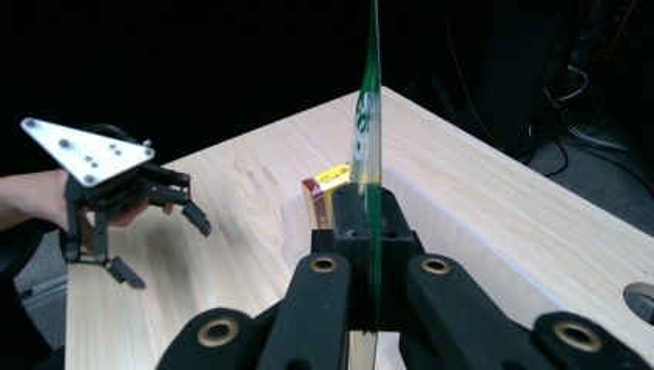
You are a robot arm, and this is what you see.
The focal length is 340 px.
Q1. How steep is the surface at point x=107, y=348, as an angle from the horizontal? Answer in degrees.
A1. 0 deg

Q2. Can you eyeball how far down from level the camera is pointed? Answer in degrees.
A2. 42 deg

